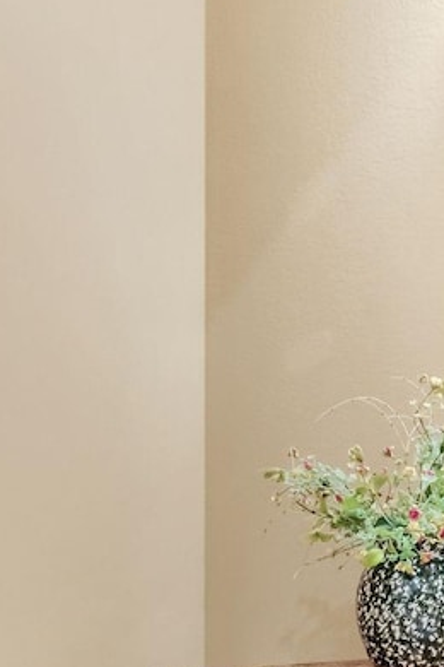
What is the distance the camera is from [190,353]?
2.49 metres

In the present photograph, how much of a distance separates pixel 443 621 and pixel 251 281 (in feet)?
3.74

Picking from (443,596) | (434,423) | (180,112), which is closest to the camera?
(443,596)

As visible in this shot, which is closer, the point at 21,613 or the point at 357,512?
the point at 357,512

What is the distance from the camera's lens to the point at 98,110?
2444 millimetres

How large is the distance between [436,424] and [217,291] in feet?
2.94

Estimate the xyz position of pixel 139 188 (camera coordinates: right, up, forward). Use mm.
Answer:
(-217, 370, 2478)

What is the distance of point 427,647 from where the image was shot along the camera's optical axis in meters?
1.35

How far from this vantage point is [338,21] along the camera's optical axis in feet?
6.91

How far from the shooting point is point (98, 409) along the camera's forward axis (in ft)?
7.62

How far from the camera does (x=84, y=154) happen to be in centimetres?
240

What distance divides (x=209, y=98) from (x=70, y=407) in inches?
37.0

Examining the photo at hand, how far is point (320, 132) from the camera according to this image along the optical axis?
2132mm

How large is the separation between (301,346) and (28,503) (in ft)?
2.44

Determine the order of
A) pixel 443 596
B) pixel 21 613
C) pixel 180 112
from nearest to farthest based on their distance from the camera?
pixel 443 596 → pixel 21 613 → pixel 180 112

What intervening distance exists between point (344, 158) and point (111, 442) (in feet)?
2.90

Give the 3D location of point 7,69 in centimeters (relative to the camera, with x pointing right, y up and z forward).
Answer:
(-52, 63, 233)

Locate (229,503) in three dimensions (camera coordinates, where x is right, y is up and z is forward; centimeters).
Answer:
(2, -43, 233)

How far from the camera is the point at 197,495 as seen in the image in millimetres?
2431

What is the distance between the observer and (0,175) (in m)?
2.28

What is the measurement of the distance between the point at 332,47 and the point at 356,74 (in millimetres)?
128

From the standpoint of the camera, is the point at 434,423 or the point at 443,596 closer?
the point at 443,596
